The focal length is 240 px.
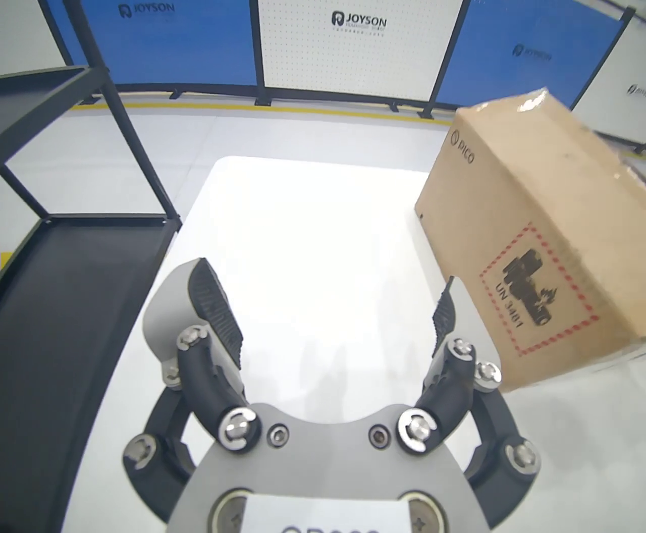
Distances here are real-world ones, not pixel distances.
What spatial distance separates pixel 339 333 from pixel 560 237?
0.225 metres

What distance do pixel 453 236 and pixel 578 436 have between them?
0.267m

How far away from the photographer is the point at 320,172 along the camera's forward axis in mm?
474

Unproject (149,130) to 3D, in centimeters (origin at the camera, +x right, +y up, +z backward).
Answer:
(-134.4, 103.5, -173.7)

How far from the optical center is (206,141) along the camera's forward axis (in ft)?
5.568

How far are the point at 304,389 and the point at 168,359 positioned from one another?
0.636 feet

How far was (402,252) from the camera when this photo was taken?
36.9 centimetres

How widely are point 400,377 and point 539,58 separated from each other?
3126mm

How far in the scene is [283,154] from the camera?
1663 mm

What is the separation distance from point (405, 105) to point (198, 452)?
109.75 inches

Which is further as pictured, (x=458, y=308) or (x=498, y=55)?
(x=498, y=55)

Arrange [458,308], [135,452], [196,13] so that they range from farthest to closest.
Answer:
[196,13] > [458,308] > [135,452]

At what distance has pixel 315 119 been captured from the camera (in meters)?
2.008

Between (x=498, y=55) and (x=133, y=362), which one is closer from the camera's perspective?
(x=133, y=362)

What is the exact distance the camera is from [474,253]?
0.280 m

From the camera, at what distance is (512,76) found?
6.614 ft

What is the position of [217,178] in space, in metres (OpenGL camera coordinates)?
(-0.204, 0.165, -0.440)

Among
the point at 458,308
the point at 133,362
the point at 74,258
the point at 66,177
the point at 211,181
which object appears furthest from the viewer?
the point at 66,177

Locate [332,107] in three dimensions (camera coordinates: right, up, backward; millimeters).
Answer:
(48, 1470, -2169)

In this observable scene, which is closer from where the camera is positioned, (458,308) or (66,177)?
(458,308)

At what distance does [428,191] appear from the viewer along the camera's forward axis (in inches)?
14.93

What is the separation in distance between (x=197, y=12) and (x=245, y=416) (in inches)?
102.86

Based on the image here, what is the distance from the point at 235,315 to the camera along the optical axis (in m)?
0.293
